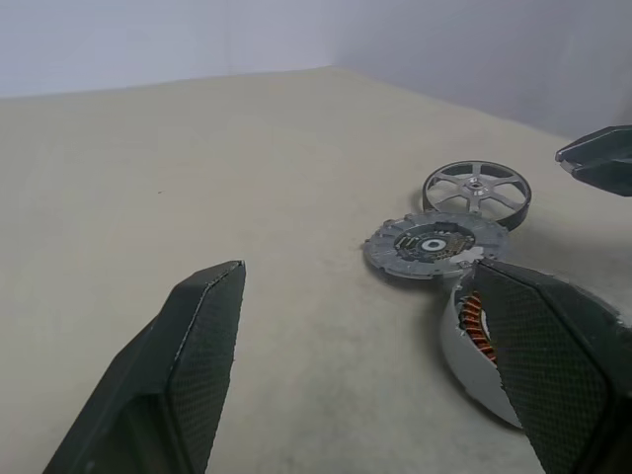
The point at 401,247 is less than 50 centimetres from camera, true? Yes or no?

yes

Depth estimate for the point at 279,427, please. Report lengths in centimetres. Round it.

16 centimetres

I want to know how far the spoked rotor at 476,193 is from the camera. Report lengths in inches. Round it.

12 inches

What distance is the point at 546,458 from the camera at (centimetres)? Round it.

7 centimetres

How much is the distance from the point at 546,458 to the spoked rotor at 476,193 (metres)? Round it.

0.26 metres

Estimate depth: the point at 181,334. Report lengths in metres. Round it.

0.07 metres

